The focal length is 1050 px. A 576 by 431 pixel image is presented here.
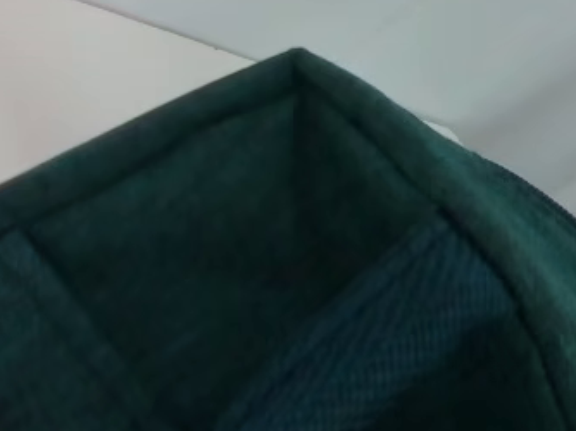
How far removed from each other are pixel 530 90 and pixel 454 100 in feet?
0.32

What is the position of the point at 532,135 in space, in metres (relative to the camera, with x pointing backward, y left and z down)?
(-1.051, -0.247, -0.082)

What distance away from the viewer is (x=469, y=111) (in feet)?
2.99

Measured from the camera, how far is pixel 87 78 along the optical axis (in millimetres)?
492

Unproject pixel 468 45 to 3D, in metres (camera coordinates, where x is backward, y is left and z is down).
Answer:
(-0.778, -0.135, -0.128)

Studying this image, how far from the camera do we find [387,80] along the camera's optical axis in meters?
0.78

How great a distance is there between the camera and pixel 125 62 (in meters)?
0.53

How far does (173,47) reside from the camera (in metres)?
0.58

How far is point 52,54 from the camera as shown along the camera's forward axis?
48.0 centimetres

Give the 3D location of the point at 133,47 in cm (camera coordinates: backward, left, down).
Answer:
(-54.6, 7.9, -8.6)

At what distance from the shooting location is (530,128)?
103.0 centimetres

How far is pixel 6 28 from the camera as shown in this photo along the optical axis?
1.514ft

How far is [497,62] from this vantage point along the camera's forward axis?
83.6 centimetres
